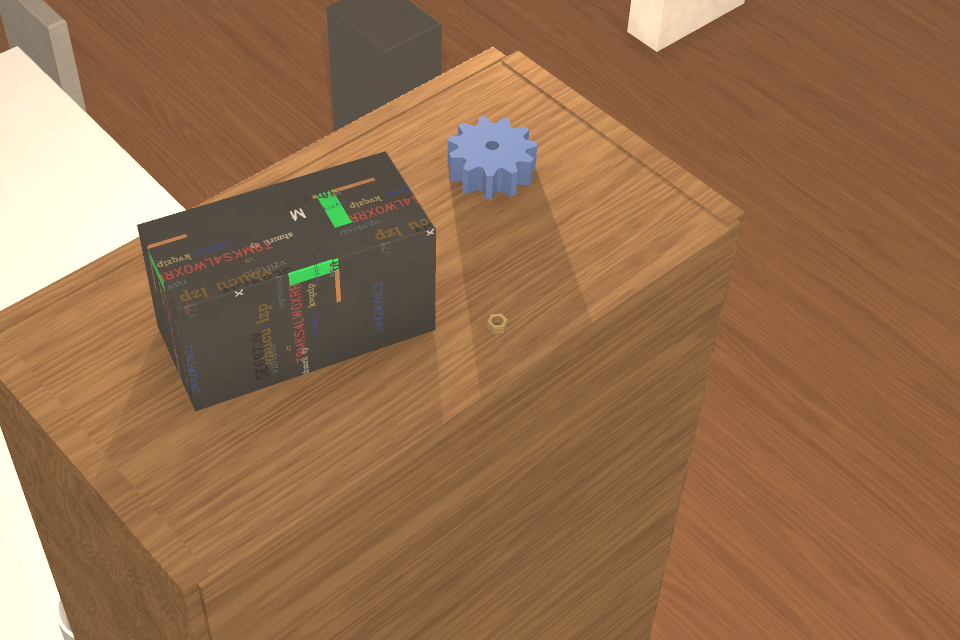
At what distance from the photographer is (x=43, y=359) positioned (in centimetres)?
77.3

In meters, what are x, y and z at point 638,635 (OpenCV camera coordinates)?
(0.127, 0.253, 1.188)

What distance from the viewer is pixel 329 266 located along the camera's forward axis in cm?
72.1

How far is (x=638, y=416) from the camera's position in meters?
0.92

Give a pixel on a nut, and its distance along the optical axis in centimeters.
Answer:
[497, 319], 79.7 centimeters

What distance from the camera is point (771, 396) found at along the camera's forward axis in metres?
2.70

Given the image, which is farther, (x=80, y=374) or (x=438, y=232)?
(x=438, y=232)

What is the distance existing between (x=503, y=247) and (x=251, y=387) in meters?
0.17

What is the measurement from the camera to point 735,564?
8.067ft

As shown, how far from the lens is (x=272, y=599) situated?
2.421ft

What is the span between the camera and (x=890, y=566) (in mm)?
2465

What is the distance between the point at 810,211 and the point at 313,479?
7.999 ft

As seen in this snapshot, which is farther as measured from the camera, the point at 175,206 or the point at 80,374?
the point at 175,206

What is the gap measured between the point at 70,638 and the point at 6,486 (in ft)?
0.87

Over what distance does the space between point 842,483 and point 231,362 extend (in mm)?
2002

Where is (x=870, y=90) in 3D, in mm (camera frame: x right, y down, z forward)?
(866, -509, 3289)

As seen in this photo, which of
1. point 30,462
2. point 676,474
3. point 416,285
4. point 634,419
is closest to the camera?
point 416,285

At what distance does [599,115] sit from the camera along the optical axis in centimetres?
91.4
